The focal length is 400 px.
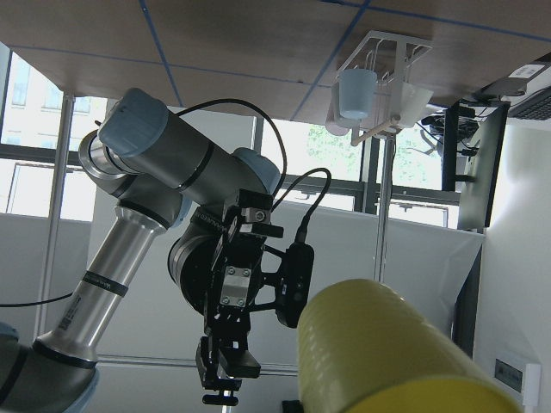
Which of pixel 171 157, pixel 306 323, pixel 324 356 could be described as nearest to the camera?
pixel 324 356

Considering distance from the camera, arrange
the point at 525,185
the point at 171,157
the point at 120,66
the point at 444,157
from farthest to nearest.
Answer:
the point at 525,185 > the point at 444,157 > the point at 120,66 > the point at 171,157

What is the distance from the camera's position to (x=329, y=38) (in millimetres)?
823

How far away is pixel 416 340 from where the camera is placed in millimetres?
135

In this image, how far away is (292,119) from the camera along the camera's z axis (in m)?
1.471

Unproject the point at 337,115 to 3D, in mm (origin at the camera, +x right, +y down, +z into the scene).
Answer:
(133, -200, 858)

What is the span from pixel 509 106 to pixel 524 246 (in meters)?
1.826

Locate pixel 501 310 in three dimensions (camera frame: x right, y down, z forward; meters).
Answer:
(1.494, 0.672, 2.646)

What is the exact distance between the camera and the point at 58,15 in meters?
0.828

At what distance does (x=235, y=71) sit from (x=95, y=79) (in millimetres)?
468

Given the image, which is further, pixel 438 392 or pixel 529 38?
pixel 529 38

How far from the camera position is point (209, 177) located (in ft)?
1.520

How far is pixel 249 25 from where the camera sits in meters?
0.802

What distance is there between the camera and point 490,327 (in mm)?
2738

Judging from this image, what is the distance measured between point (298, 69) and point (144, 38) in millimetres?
367

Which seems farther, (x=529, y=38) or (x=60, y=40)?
(x=60, y=40)

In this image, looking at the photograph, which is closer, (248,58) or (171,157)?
(171,157)

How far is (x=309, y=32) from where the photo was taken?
80.7 cm

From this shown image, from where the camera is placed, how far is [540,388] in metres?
2.253

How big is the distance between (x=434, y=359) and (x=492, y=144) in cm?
108.8

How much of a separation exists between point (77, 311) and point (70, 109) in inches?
39.81

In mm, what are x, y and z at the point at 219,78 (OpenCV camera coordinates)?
(-159, -364, 1118)

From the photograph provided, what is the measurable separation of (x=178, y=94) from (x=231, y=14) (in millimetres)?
572
